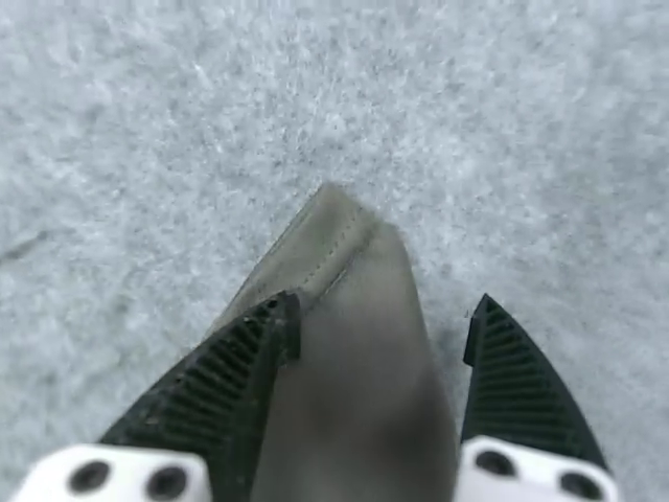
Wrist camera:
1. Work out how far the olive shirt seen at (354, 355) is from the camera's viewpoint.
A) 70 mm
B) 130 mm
B) 130 mm
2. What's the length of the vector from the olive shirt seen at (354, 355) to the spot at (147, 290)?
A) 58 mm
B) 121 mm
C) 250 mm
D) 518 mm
A) 58 mm
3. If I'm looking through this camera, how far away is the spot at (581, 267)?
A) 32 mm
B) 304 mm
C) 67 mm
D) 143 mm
D) 143 mm
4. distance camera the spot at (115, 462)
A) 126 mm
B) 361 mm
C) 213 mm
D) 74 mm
D) 74 mm
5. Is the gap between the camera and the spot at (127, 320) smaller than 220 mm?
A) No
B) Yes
B) Yes
